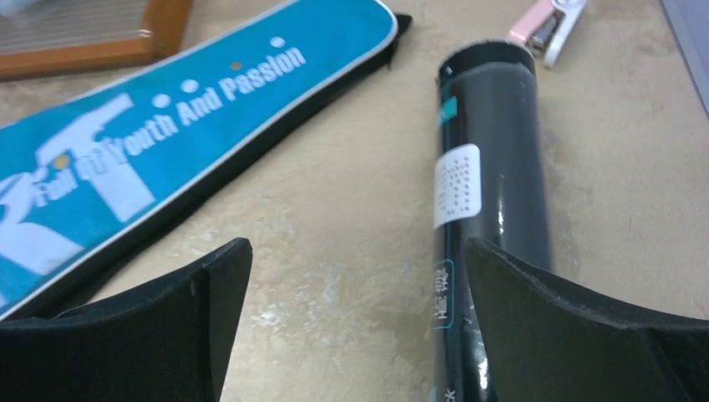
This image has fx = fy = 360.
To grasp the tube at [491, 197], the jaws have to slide right.
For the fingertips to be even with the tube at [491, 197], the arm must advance 4 cm.
